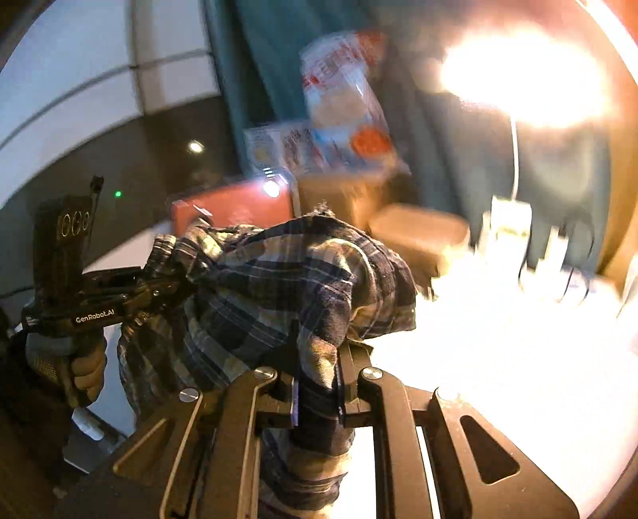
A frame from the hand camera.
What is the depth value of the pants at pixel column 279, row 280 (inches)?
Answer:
4.7 inches
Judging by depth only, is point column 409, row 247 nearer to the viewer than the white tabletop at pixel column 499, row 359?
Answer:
Nope
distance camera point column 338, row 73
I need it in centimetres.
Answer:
34.6 centimetres
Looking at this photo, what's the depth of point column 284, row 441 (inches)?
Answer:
3.3 inches
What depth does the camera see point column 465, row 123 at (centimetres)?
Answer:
27.1 centimetres
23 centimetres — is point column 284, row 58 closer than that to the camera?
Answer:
Nope
